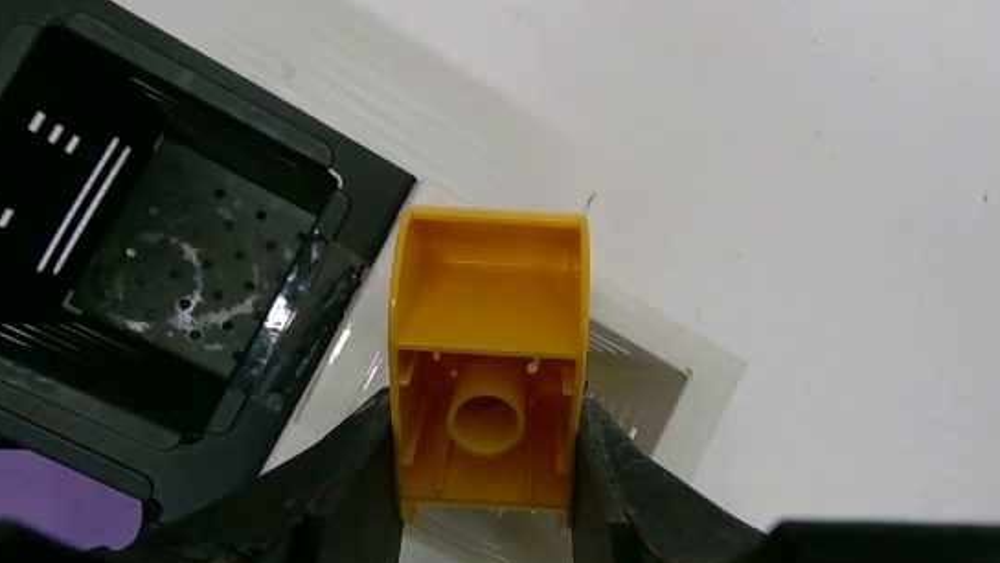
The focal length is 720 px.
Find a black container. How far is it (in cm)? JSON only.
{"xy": [131, 230], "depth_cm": 26.6}
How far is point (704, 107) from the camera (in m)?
0.348
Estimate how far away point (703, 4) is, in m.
0.348
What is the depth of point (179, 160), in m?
0.270
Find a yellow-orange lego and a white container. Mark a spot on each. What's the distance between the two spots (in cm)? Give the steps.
Yellow-orange lego: at (486, 356), depth: about 13.4 cm
White container: at (668, 374), depth: about 21.0 cm
Gap across the image: about 5.0 cm
Depth gap = 21.0 - 13.4 = 7.6 cm
Distance = sqrt(gap across the image^2 + depth gap^2) = sqrt(5.0^2 + 7.6^2) = 9.1 cm
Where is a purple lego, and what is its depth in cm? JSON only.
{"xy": [30, 497], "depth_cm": 20.7}
